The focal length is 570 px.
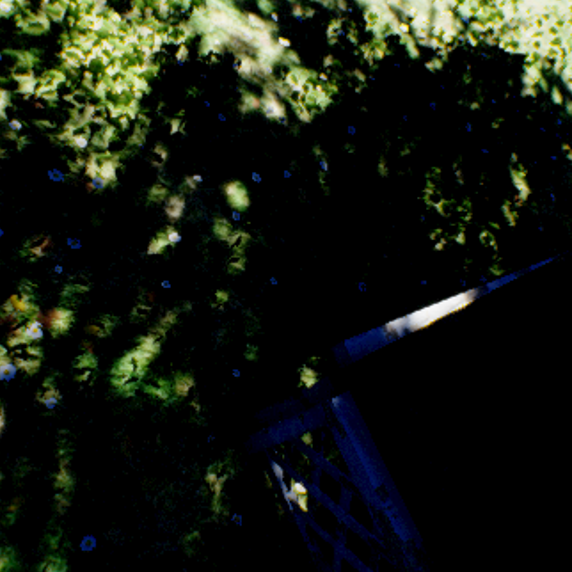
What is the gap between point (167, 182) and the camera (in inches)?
152

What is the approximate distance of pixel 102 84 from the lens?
3922 mm

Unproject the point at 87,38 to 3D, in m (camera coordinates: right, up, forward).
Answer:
(-1.45, 1.80, 3.96)

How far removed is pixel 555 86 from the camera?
7748 mm

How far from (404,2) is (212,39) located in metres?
3.06

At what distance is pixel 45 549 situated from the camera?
8.55 feet

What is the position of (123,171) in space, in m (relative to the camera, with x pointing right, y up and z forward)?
(-1.11, 0.78, 3.71)

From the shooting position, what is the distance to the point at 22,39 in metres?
3.63

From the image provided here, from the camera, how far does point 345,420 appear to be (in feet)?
8.10

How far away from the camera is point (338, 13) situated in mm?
5897

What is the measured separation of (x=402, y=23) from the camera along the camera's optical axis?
6454mm

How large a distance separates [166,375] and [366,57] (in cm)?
401

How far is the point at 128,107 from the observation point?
3.88 metres

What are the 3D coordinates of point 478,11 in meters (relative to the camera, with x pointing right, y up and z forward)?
(2.47, 3.61, 7.61)

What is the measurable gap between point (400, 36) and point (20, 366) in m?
5.23
